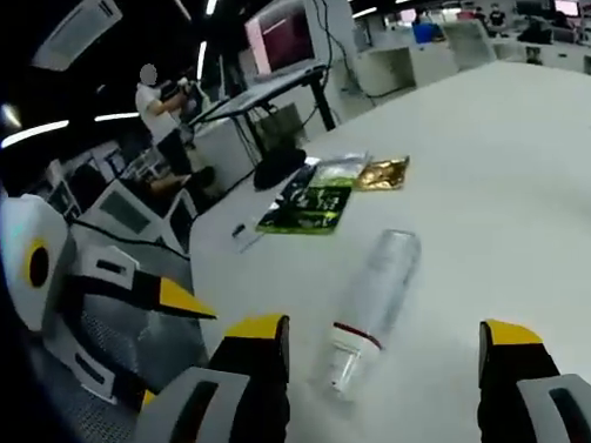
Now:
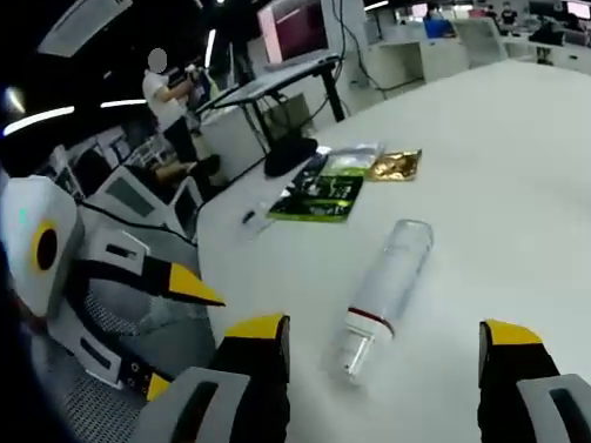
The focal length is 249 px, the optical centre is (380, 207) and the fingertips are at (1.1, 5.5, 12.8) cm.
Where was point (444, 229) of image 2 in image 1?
[433, 238]
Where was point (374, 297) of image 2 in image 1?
[360, 312]
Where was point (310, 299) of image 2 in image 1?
[300, 310]
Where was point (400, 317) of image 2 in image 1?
[388, 330]
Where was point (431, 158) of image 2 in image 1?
[419, 165]
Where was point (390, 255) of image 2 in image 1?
[376, 267]
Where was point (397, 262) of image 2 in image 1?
[383, 274]
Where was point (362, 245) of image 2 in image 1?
[349, 256]
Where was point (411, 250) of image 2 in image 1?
[398, 262]
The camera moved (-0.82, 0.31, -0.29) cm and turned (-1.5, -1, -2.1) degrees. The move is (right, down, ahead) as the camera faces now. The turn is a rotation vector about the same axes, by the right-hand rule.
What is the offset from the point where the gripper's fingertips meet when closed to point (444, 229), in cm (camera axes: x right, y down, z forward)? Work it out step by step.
Match in image 1: (433, 238)
Lens distortion: small
With the camera's turn undone = (433, 238) rotated by (1.5, 1, 2.1) degrees = (436, 234)
Shift in x = 436 - 444 = -8 px, too small to triangulate
Depth ≈ 20.5 cm
Right of the camera = (x - centre x) * depth / focal length = (444 - 380) * 20.5 / 249 = 5.3 cm
Down from the camera = (y - centre y) * depth / focal length = (229 - 207) * 20.5 / 249 = 1.8 cm
From the fingertips = (right, down, depth) - fingertips = (5.3, 1.8, 20.5) - (1.1, 5.5, 12.8) = (4.2, -3.7, 7.7) cm
If I closed now, would that point be between the fingertips? no
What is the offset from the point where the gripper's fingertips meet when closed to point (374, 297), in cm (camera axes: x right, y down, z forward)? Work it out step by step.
Match in image 1: (360, 312)
Lens distortion: too large to triangulate
Depth ≈ 13.7 cm
Right of the camera ≈ -0.4 cm
Down from the camera ≈ 5.2 cm
From the fingertips = (right, down, depth) - fingertips = (-0.4, 5.2, 13.7) - (1.1, 5.5, 12.8) = (-1.5, -0.3, 0.9) cm
If I closed now, would that point be between the fingertips? maybe
